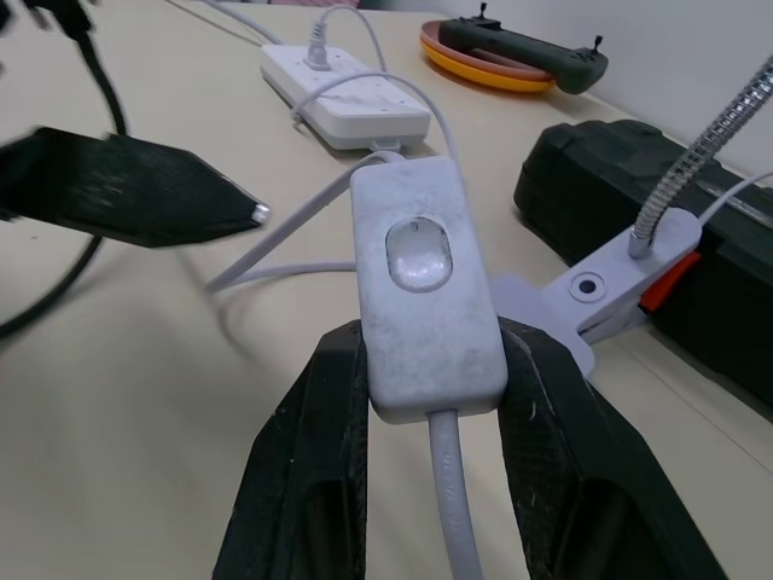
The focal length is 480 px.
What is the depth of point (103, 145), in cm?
13.2
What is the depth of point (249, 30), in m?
0.568
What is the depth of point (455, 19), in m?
0.627
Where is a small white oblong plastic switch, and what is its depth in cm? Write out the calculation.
Location: (430, 325)
Endpoints: (360, 297), (487, 281)
Apparent size = sqrt((487 - 360)**2 + (297 - 281)**2) = 128 px
Real size ~ 2.3 cm
Depth = focal length * real size / apparent size = 480 * 2.3 / 128 = 8.6 cm
